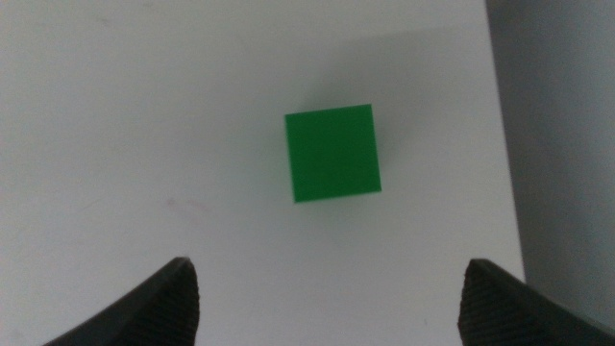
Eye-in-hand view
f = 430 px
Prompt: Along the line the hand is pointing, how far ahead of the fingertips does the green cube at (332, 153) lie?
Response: 12.6cm

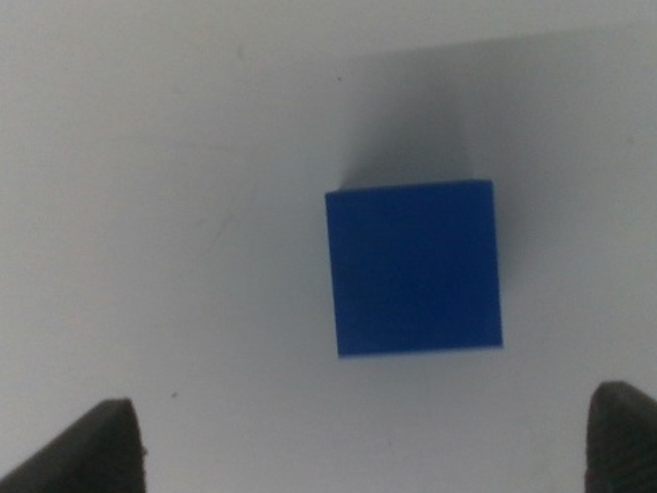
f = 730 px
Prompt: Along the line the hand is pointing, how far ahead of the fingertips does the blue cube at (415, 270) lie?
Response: 8.5cm

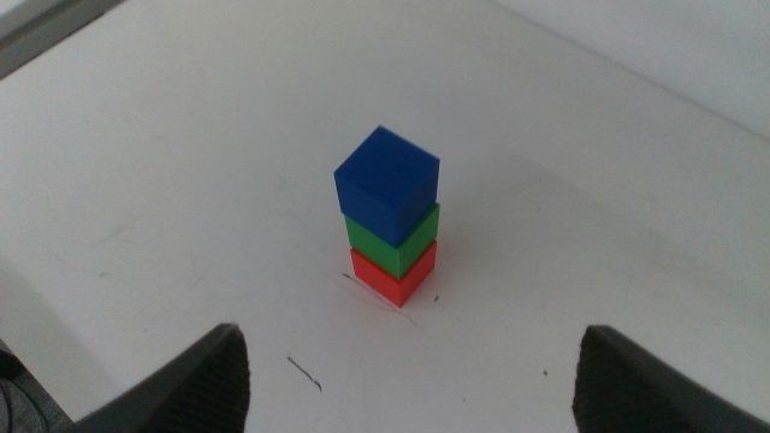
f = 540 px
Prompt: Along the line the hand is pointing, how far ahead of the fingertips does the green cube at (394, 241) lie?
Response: 23.6cm

